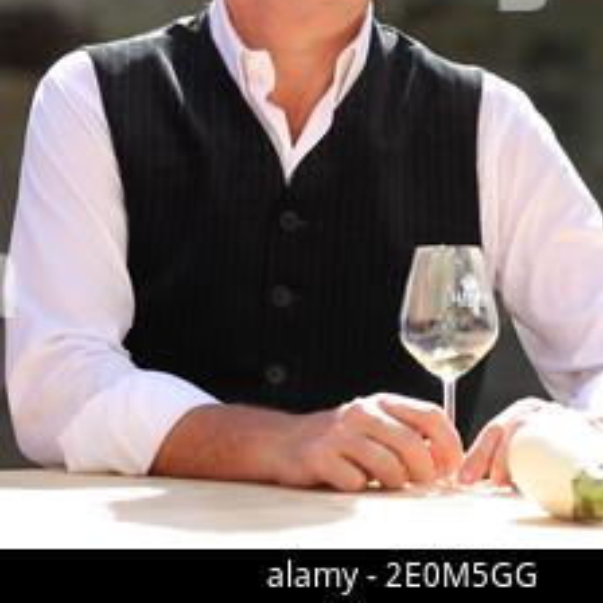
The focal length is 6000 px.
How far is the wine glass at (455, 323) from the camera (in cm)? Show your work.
Edge pixels: (453, 245), (453, 423)
Physical size: about 15.0 cm
Apparent size = 423 - 245 = 178 px
Depth = focal length * physical size / apparent size = 6000 * 15.0 / 178 = 505.6 cm
